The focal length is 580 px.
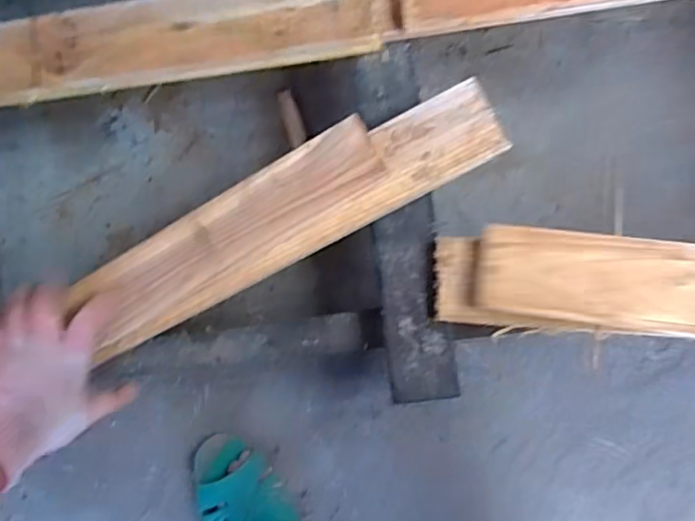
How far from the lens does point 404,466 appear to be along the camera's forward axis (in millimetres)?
628

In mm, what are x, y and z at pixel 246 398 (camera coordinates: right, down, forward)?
(-112, 152, 635)

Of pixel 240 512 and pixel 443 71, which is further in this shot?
pixel 443 71

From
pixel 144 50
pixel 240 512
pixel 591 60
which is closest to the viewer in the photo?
pixel 144 50

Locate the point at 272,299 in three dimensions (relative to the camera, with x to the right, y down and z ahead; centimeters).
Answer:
(-8.6, 4.3, 65.4)

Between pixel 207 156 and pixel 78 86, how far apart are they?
17.2 centimetres

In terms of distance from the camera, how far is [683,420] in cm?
61.5

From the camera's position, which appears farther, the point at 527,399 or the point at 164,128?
the point at 164,128

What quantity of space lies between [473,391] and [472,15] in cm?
37.0

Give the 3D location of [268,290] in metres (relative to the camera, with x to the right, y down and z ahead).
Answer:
(-0.091, 0.034, 0.656)

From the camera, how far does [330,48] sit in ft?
1.769

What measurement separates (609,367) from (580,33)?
368 millimetres

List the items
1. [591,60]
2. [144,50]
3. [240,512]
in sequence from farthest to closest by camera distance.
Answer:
[591,60] → [240,512] → [144,50]

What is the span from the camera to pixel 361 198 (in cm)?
52.2

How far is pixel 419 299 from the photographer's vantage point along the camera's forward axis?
52.5 centimetres

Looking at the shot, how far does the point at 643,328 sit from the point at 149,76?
482 mm

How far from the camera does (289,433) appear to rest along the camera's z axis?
63.4 cm

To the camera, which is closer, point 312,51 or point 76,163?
point 312,51

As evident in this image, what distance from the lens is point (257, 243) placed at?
51.5 cm

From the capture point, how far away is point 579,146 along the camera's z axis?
0.665 m

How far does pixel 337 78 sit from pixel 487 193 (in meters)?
0.212

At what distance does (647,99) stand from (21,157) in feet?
2.384

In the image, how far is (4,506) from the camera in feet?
2.136
